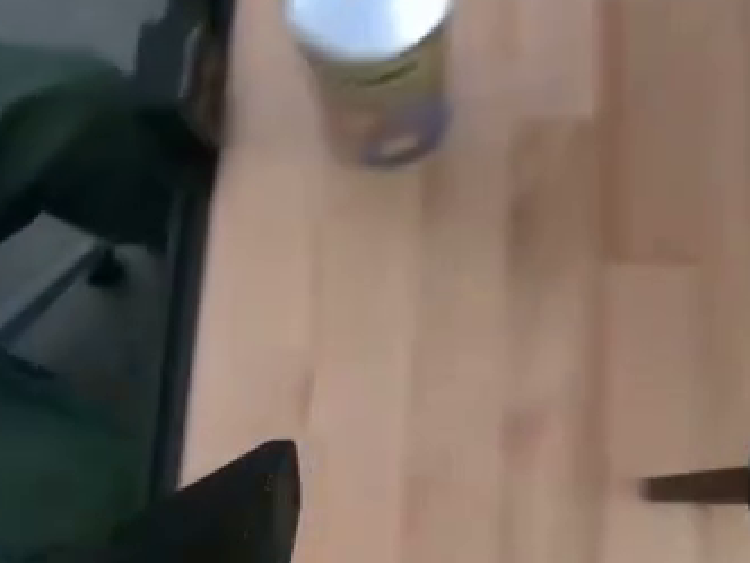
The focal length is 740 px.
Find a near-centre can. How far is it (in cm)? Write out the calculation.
Location: (371, 10)
Edge pixels: (297, 49), (446, 49)
Size in pixels = 446 - 297 = 149 px
Physical size ~ 6.0 cm
Distance from the camera = focal length * physical size / size in pixels = 740 * 6.0 / 149 = 29.8 cm
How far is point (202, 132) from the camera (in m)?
0.34
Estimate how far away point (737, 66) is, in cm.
39.4
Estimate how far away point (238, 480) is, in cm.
9.0
